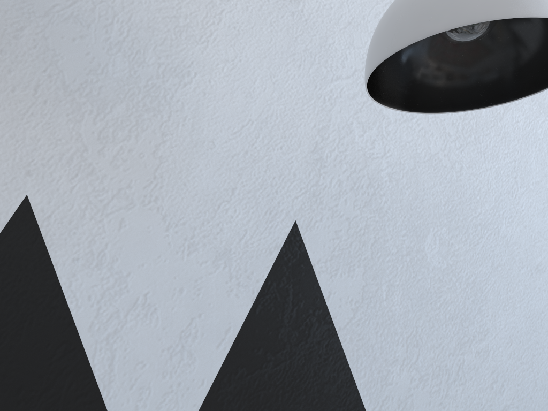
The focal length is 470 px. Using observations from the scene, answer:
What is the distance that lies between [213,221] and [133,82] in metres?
0.20

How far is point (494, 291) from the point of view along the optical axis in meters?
0.72

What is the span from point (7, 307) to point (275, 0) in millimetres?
514

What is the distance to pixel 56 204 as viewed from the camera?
533mm

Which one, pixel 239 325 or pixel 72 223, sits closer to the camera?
pixel 72 223

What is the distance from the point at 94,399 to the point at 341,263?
1.11 feet

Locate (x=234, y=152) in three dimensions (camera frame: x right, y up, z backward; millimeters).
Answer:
(-51, 73, -613)

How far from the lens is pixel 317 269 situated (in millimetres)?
626

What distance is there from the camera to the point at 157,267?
56cm

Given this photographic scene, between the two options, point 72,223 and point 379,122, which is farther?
point 379,122

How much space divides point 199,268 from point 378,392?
29 cm

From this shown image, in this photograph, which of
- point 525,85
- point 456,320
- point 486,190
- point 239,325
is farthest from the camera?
point 486,190

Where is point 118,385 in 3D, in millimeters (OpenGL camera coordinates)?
(-173, -195, -527)

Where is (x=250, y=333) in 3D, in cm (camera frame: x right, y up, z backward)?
(-3, -15, -58)

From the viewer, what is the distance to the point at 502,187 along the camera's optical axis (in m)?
0.75

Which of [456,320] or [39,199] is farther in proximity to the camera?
[456,320]

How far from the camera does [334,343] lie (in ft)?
2.03

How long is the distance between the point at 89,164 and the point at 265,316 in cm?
28

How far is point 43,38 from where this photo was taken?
55 centimetres

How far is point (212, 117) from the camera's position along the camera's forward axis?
2.00 feet

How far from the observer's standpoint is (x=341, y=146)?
0.67 meters

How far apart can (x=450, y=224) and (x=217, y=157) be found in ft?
1.19

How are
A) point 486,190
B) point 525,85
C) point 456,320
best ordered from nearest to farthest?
point 525,85 → point 456,320 → point 486,190
